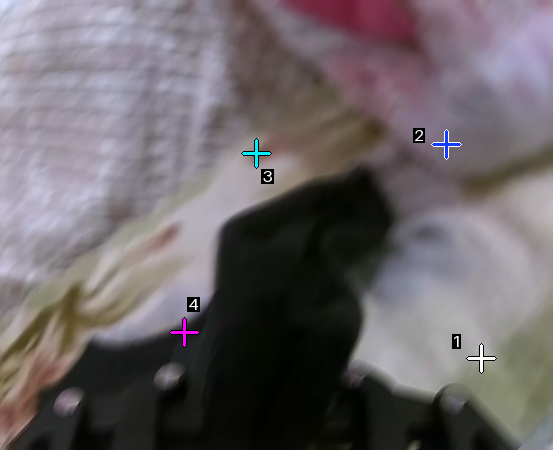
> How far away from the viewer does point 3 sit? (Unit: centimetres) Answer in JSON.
{"answer_cm": 38.4}
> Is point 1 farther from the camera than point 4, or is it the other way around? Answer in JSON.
{"answer": "point 4"}
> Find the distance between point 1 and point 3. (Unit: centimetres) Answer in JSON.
{"answer_cm": 32.1}
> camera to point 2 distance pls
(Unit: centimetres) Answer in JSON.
{"answer_cm": 19.7}
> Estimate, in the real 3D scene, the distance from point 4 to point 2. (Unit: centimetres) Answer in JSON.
{"answer_cm": 23.7}
